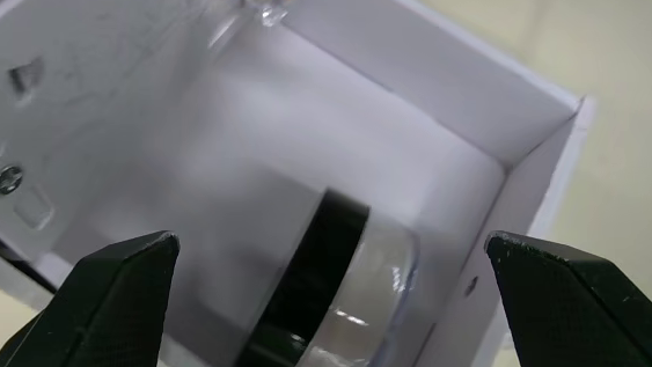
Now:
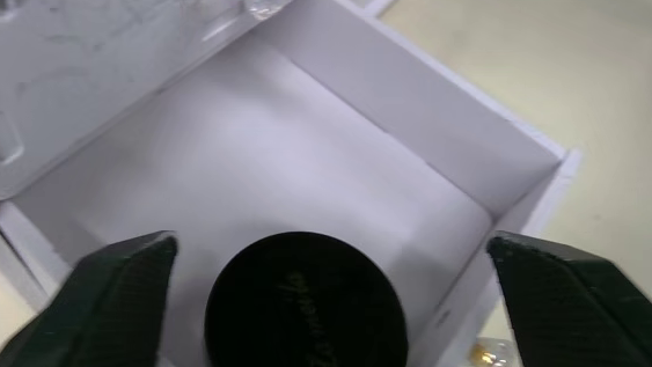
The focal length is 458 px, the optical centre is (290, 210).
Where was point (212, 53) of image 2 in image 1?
[218, 58]
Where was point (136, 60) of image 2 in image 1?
[148, 91]
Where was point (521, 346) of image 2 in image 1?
on the gripper
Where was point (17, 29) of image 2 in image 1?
[37, 107]
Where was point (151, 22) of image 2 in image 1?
[159, 50]
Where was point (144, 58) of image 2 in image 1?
[155, 86]
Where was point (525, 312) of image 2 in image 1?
on the gripper
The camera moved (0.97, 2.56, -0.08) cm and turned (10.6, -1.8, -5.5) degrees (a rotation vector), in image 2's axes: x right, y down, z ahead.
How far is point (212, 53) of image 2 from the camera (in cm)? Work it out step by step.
Same point in image 1: (218, 58)
Lens distortion: small
Corrected for the turn = (218, 58) rotated by (-10.6, 1.8, 5.5) degrees = (246, 143)
Shift in y = 143 - 53 = 90 px
Pixels from centre = 143 - 210 = -67 px
Depth = (focal length * move down - pixels from centre * move ahead) / shift = (458 * 2.56 - (-67) * (-0.08)) / 90 = (1172.48 - 5.36) / 90 = 1167.12 / 90 = 13.0 cm
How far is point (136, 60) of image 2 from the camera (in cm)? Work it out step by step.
Same point in image 1: (148, 91)
Lens distortion: small
Corrected for the turn = (148, 91) rotated by (-10.6, 1.8, 5.5) degrees = (175, 167)
Shift in y = 167 - 60 = 107 px
Pixels from centre = 167 - 210 = -43 px
Depth = (focal length * move down - pixels from centre * move ahead) / shift = (458 * 2.56 - (-43) * (-0.08)) / 107 = (1172.48 - 3.44) / 107 = 1169.04 / 107 = 10.9 cm
